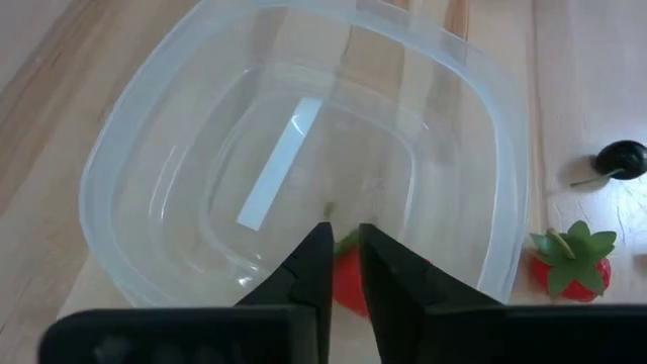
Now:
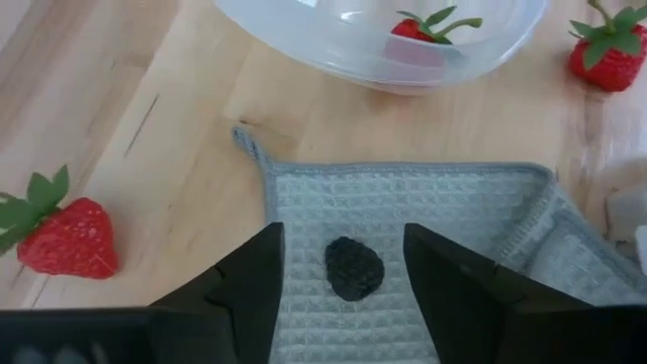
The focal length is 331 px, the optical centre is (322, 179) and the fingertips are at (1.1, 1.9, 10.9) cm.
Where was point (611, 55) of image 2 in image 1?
[576, 286]
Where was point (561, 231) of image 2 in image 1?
out of view
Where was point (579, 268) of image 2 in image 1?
out of view
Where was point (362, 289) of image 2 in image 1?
out of view
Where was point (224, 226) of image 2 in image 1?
out of view
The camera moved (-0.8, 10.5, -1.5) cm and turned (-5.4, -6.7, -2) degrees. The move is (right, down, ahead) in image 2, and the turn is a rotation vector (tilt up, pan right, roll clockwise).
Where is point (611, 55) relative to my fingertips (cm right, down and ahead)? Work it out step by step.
In image 1: (576, 286)
Lens distortion: small
Without the rotation = (576, 286) rotated by (5.4, 6.7, 2) degrees = (631, 272)
Disparity in y = 272 - 55 = 217 px
Pixels from centre = 272 - 179 = 93 px
Depth = (focal length * move down - pixels from centre * move ahead) / disparity = (331 * 10.5 - 93 * (-1.5)) / 217 = (3475.5 - (-139.5)) / 217 = 3615 / 217 = 16.7 cm
Right of the camera ~ 14.8 cm
Down from the camera ~ -6.4 cm
From the fingertips = (right, down, depth) - fingertips = (14.8, -6.4, 16.7) - (1.1, 1.9, 10.9) = (13.7, -8.3, 5.8) cm
Would closing now pinch that exact spot? no
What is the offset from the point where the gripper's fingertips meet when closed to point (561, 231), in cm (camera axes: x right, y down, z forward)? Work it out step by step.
In image 1: out of view, so can't triangulate
Estimated depth ~ 13.7 cm
Right of the camera = (x - centre x) * depth / focal length = (561 - 322) * 13.7 / 331 = 9.9 cm
Down from the camera = (y - centre y) * depth / focal length = (231 - 179) * 13.7 / 331 = 2.2 cm
From the fingertips = (right, down, depth) - fingertips = (9.9, 2.2, 13.7) - (1.1, 1.9, 10.9) = (8.8, 0.3, 2.8) cm
Would closing now pinch that exact spot? no
